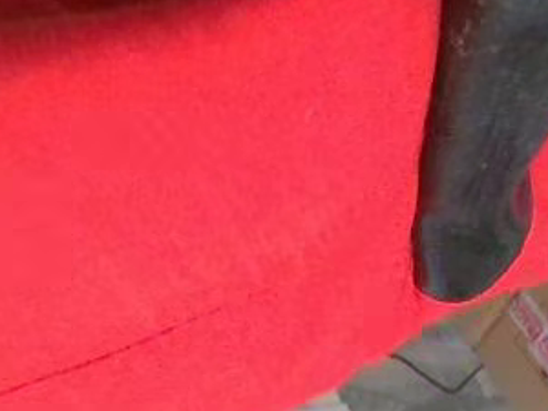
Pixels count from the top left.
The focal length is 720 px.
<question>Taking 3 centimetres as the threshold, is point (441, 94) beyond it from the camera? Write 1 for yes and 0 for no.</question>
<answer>1</answer>
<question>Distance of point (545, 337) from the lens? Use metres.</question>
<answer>1.009</answer>
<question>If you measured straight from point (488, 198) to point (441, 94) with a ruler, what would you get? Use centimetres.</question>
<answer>1.5</answer>
